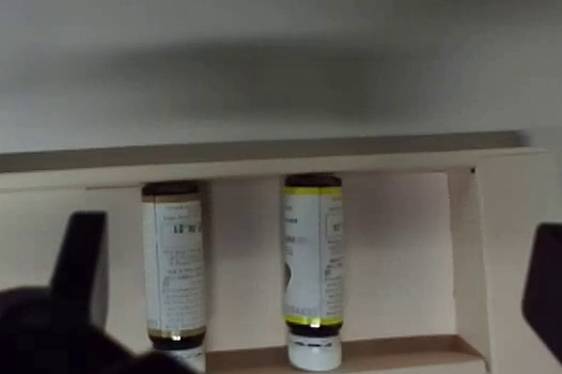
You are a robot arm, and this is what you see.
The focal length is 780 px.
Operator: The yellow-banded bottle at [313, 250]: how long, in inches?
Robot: Probably 3.2 in.
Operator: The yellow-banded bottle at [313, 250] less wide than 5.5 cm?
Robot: Yes
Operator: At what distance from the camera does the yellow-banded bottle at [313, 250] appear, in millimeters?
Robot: 320 mm, roughly.
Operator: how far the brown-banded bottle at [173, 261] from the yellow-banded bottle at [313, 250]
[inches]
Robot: Best guess: 2.3 in.
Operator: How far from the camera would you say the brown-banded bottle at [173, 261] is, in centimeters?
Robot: It's about 30.8 cm away.
